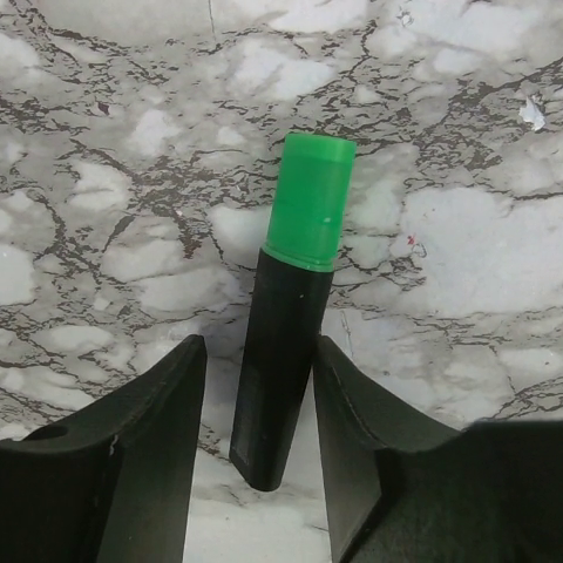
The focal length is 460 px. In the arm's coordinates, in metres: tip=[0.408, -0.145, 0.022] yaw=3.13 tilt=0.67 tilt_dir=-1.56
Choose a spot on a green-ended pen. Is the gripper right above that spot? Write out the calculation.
Green-ended pen: at (298, 252)
Going straight down, the gripper lands at: (259, 345)
Offset right in the picture: about 0.012 m
Offset up in the picture: about 0.032 m
Picture right, in the arm's axes = (cos(yaw), sin(yaw)) = (cos(3.13), sin(3.13)) = (-1.000, 0.012)
Picture up, in the arm's axes = (-sin(yaw), cos(yaw)) = (-0.012, -1.000)
Move = offset right * picture right + offset up * picture up = 0.012 * (-1.000, 0.012) + 0.032 * (-0.012, -1.000) = (-0.012, -0.032) m
New position = tip + move = (0.408, -0.145) + (-0.012, -0.032) = (0.396, -0.177) m
Distance to move = sqrt((-0.012)^2 + (-0.032)^2) = 0.034 m
Lined up (within 0.02 m)? 0.034 >= 0.02, so no
